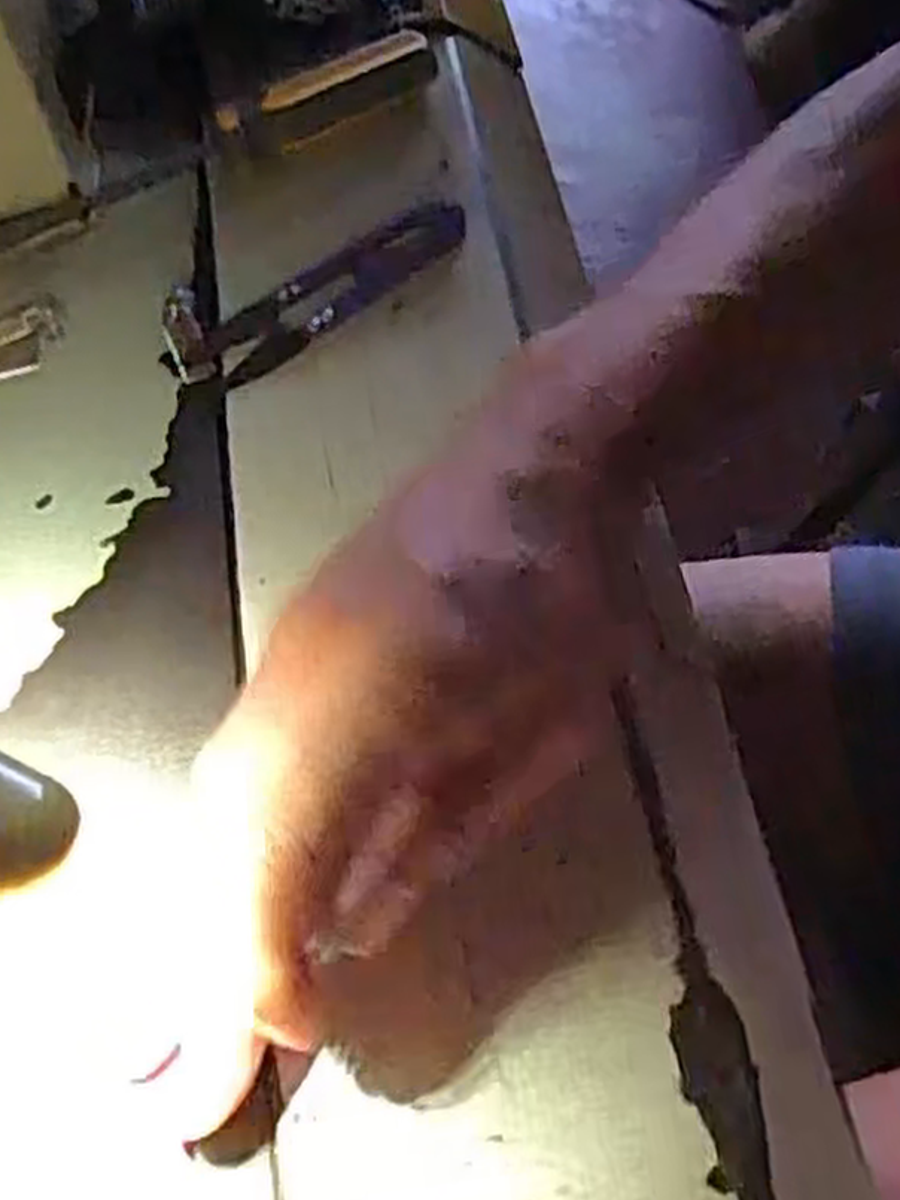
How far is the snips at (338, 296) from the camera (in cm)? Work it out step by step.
Opposite edges: (224, 377), (465, 218)
True size: about 9.2 cm
Apparent size = sqrt((465 - 224)^2 + (377 - 218)^2) = 289 px
Focal length: about 1160 px
Distance = focal length * true size / apparent size = 1160 * 9.2 / 289 = 36.9 cm
